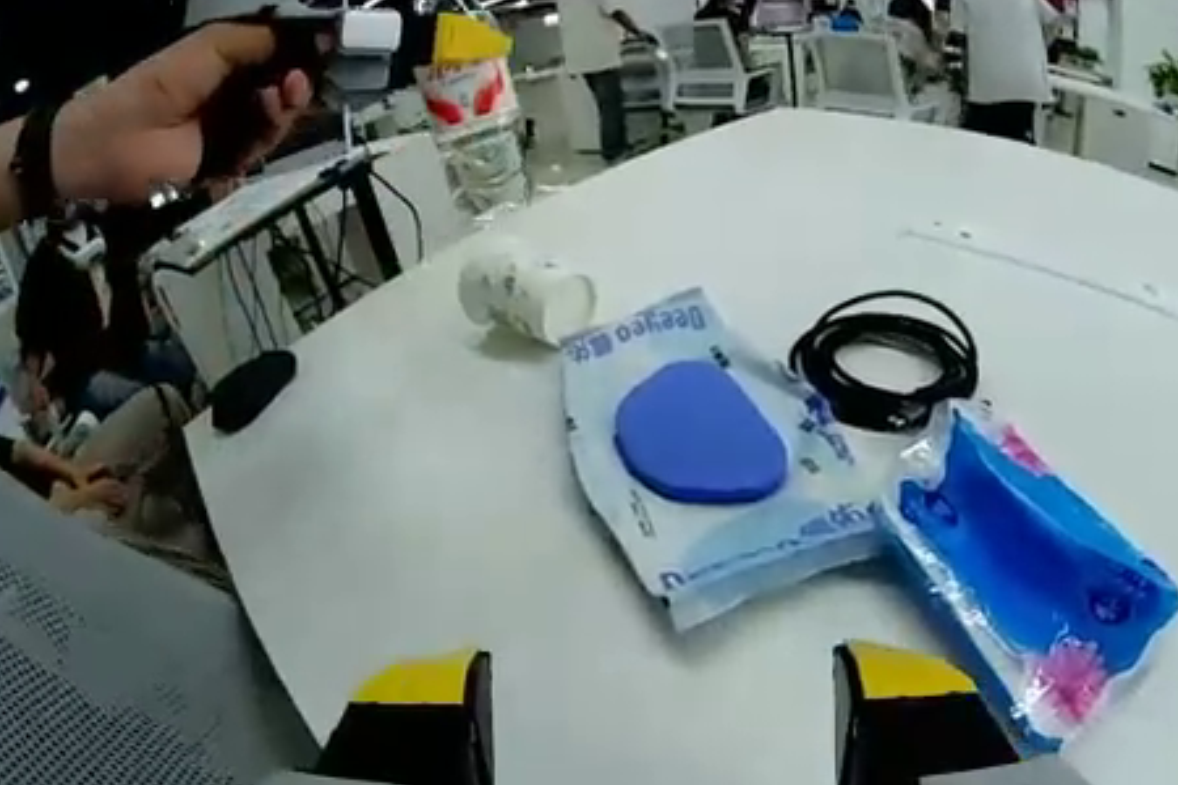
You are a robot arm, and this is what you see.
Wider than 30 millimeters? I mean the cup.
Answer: Yes
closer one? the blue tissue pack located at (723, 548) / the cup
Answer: The blue tissue pack
